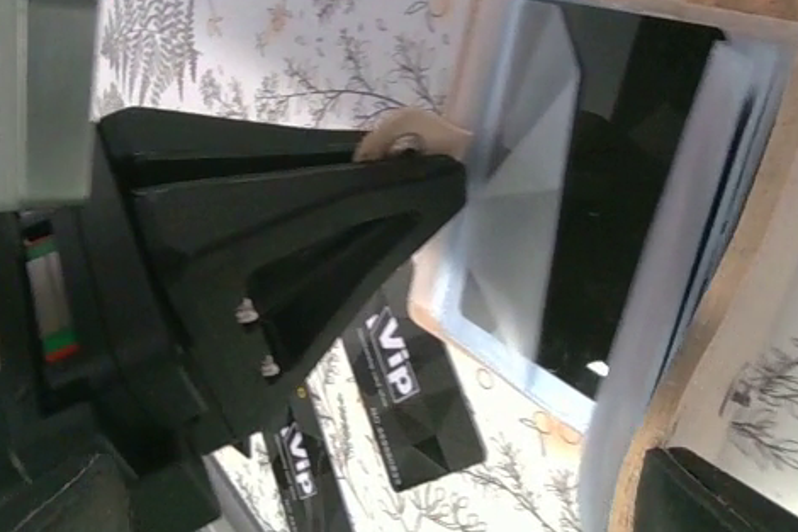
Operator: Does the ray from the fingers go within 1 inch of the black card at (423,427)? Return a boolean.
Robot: false
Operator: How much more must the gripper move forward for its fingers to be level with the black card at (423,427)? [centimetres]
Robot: 11.5 centimetres
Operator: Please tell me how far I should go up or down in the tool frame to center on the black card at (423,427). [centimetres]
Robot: 8.8 centimetres down
